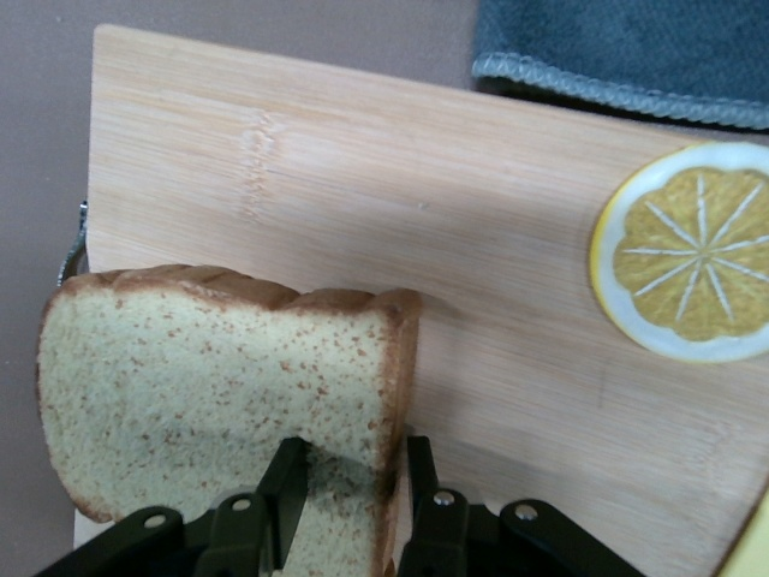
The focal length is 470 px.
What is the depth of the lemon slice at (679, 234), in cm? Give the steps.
Actual size ≈ 5.7 cm
Opposite edges: (679, 152), (679, 358)
Size in the image = 358 - 152 = 206 px
Depth = focal length * actual size / size in the image = 470 * 5.7 / 206 = 13.0 cm
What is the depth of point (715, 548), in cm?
14.1
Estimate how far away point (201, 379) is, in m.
0.155
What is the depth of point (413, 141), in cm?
14.0
